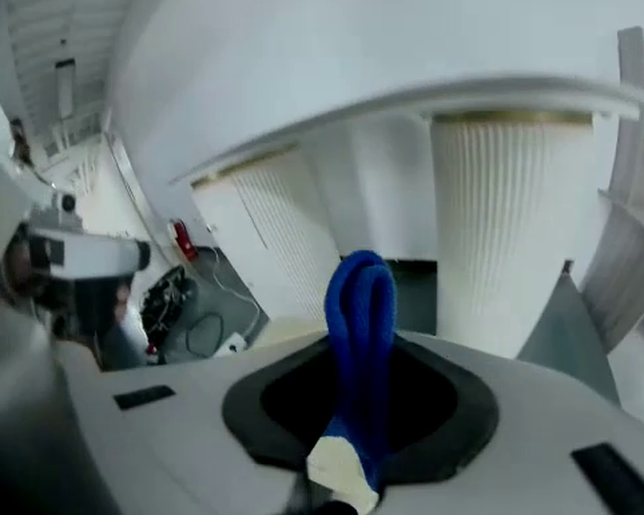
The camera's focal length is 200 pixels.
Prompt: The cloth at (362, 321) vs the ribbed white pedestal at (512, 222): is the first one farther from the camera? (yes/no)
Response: no

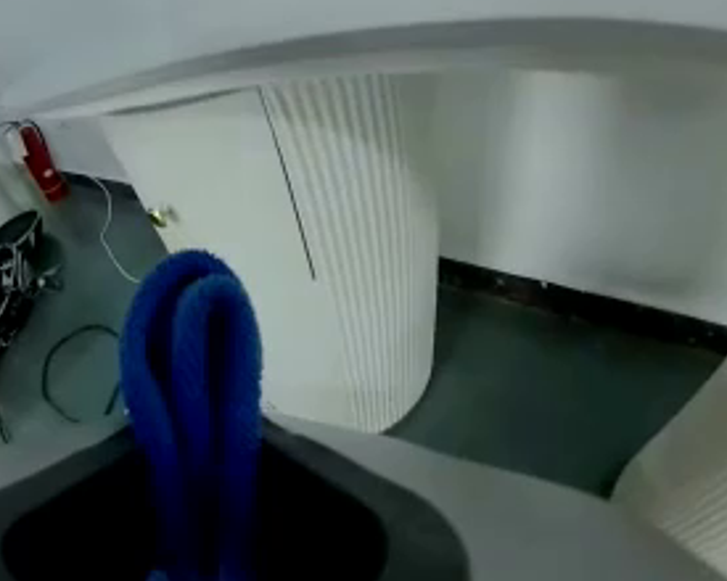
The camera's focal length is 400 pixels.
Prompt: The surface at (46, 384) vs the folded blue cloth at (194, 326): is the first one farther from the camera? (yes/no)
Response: yes

